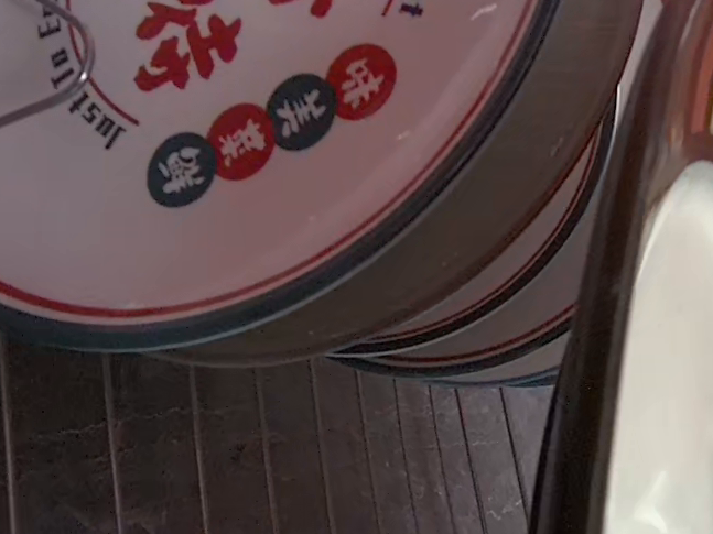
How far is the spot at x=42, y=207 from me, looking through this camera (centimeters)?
21 centimeters
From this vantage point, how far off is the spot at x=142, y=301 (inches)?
7 inches
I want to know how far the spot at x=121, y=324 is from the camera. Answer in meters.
0.18 meters
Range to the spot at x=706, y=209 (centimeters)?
14 centimeters
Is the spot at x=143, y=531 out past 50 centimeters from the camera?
No
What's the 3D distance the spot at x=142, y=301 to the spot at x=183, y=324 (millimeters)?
16 millimeters
